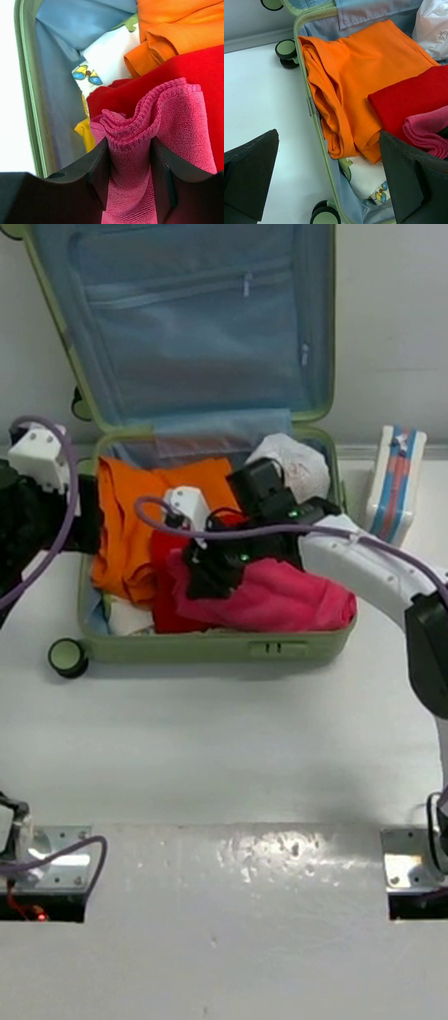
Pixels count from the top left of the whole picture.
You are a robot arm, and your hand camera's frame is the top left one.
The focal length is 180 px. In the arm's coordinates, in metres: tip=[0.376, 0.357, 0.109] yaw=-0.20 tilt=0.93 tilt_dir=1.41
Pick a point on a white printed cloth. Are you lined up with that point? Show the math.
White printed cloth: at (100, 61)
Going straight down, the gripper lands at: (130, 141)
Error right in the picture ≈ -0.041 m
Error up in the picture ≈ 0.092 m
Picture right, in the arm's axes = (cos(yaw), sin(yaw)) = (cos(-0.20), sin(-0.20)) = (0.980, -0.199)
Picture up, in the arm's axes = (-sin(yaw), cos(yaw)) = (0.199, 0.980)
Move = error right × picture right + error up × picture up = -0.041 × (0.980, -0.199) + 0.092 × (0.199, 0.980) = (-0.022, 0.098) m
Target = tip + move = (0.376, 0.357) + (-0.022, 0.098) = (0.354, 0.455) m
Length of the move = √((-0.022)² + 0.098²) = 0.100 m
Lined up (within 0.02 m)? 0.100 ≥ 0.02, so no
